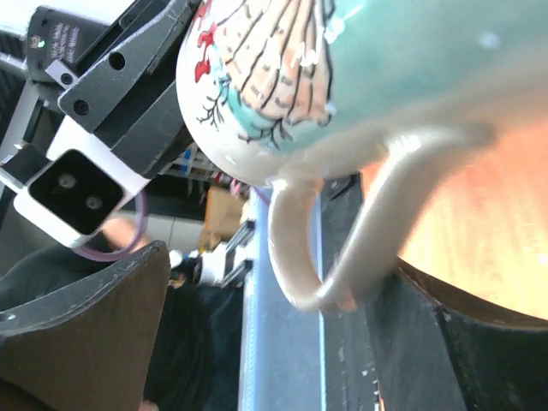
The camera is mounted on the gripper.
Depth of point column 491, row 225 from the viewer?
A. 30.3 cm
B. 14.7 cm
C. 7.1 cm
A
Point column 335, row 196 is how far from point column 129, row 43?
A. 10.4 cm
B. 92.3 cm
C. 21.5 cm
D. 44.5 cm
D
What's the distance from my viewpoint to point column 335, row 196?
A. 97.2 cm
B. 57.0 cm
B
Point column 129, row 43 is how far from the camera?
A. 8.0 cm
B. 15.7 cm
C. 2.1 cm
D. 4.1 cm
B
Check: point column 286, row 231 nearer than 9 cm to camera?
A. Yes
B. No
B
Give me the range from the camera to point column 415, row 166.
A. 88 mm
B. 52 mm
A
